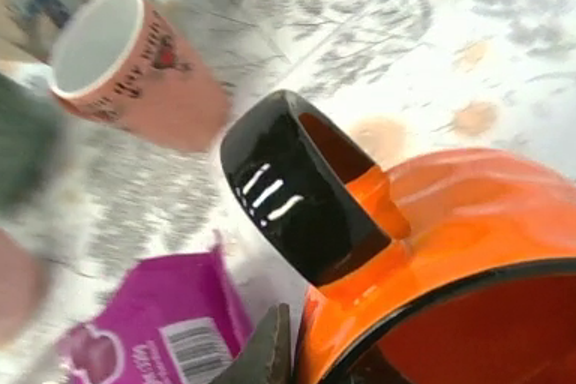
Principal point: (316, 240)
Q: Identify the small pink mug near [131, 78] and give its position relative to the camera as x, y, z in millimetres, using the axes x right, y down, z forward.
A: -94, -81, 327
